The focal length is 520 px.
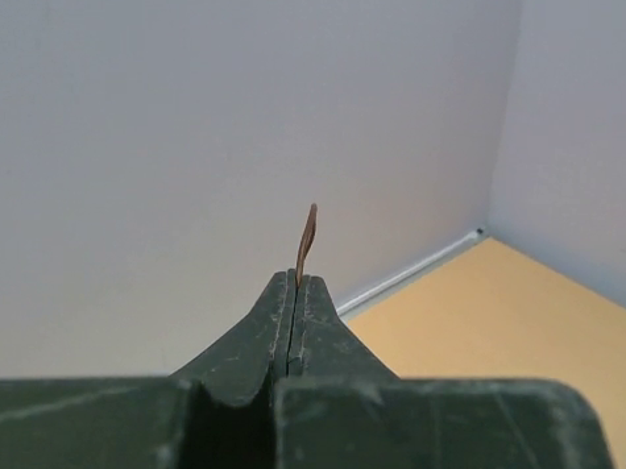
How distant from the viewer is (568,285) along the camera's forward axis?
881 mm

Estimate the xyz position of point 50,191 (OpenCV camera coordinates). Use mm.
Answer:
(-248, -41, 488)

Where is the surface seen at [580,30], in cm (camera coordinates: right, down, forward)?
(39.3, -30.0, 74.3)

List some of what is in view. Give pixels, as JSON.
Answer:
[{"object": "dark wire", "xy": [307, 233]}]

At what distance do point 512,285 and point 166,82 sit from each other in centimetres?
66.3

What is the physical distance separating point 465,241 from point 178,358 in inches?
23.08

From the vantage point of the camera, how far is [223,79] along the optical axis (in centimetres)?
53.9

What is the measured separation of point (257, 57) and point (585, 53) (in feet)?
1.677

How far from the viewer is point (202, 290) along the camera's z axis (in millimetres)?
665

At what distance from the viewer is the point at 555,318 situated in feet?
2.674

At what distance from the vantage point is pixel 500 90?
0.849 meters

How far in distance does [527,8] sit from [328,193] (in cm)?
43.9

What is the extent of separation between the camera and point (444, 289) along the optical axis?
882 millimetres

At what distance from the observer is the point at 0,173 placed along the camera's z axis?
45.3cm

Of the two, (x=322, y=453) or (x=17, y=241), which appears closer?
(x=322, y=453)

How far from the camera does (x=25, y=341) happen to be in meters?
0.548

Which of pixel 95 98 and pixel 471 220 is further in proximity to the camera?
pixel 471 220
